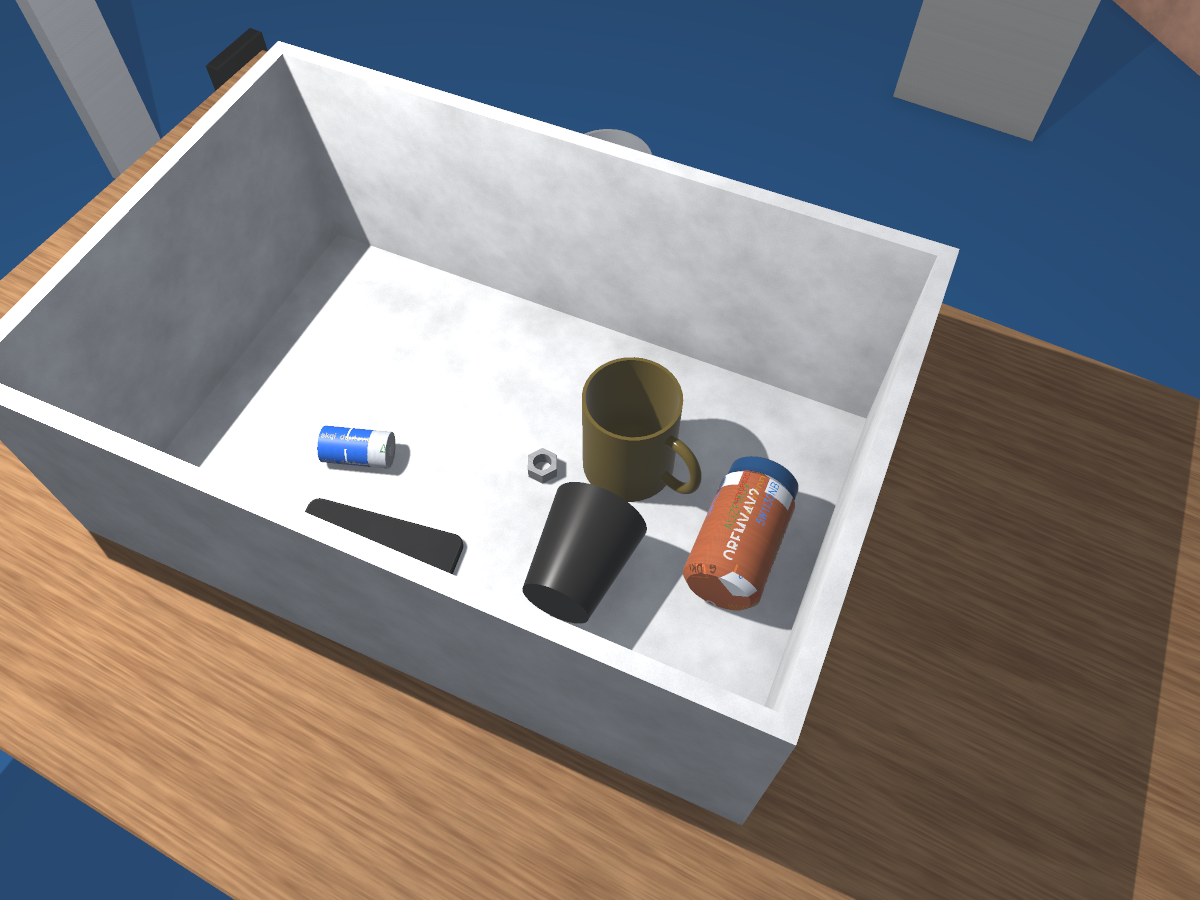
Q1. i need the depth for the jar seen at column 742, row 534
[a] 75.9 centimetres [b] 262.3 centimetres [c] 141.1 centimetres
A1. a

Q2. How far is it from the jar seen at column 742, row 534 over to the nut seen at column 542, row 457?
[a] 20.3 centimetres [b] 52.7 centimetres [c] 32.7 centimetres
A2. a

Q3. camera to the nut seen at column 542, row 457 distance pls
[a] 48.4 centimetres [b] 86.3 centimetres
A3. b

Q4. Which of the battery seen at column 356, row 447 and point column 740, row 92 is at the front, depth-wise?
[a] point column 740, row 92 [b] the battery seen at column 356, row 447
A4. b

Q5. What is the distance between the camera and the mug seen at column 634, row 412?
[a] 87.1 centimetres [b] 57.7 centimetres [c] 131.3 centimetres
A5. a

